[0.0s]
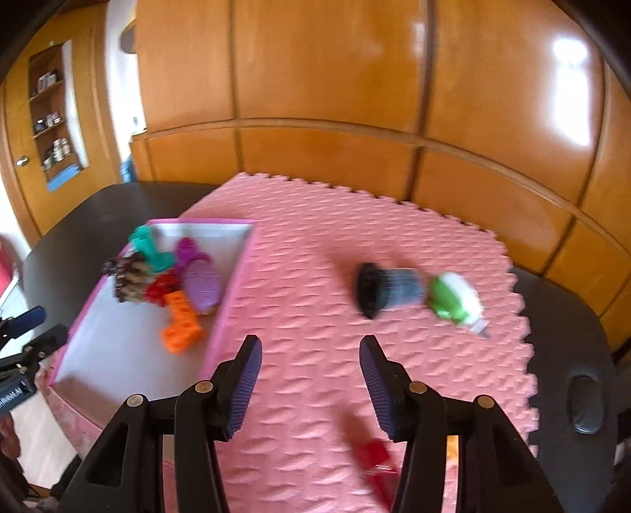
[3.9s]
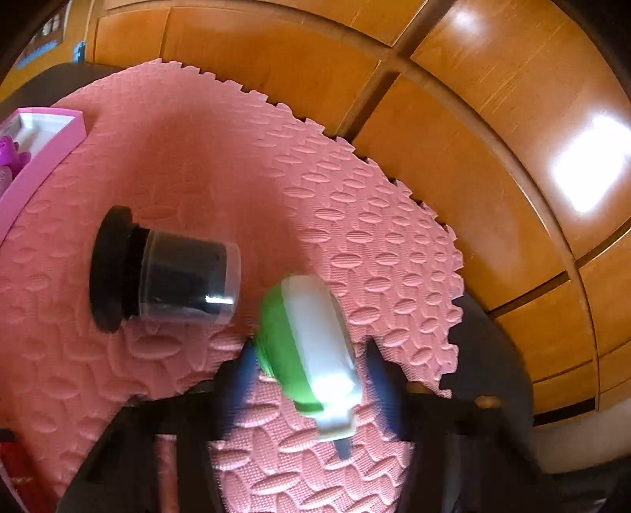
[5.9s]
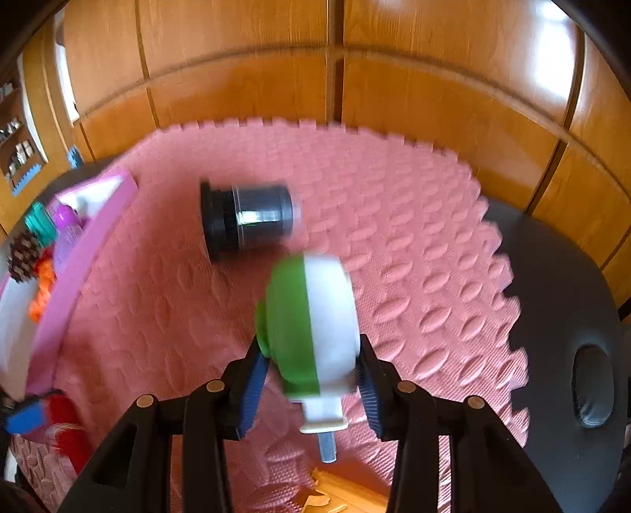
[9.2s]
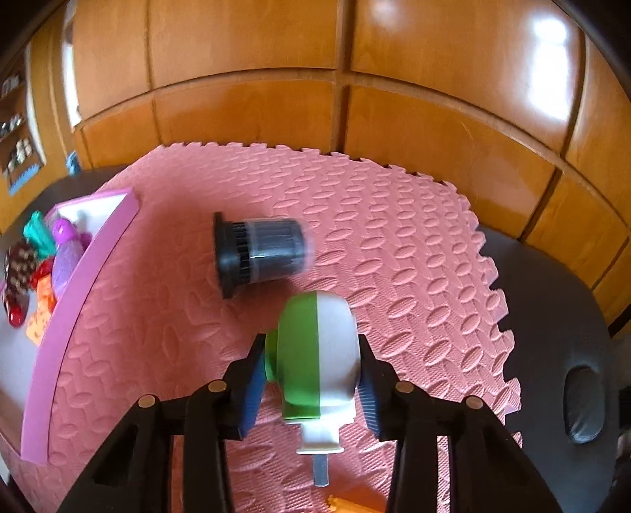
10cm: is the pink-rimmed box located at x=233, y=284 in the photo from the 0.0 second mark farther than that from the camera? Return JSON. {"estimate": true}
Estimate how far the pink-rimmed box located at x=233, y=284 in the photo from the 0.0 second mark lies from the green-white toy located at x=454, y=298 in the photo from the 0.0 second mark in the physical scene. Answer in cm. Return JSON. {"estimate_cm": 22.5}
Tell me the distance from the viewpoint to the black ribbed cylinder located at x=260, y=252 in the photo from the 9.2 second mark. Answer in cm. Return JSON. {"estimate_cm": 14.3}
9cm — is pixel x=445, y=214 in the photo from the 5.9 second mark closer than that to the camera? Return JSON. {"estimate": false}
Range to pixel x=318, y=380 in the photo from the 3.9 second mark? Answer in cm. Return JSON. {"estimate_cm": 8.9}
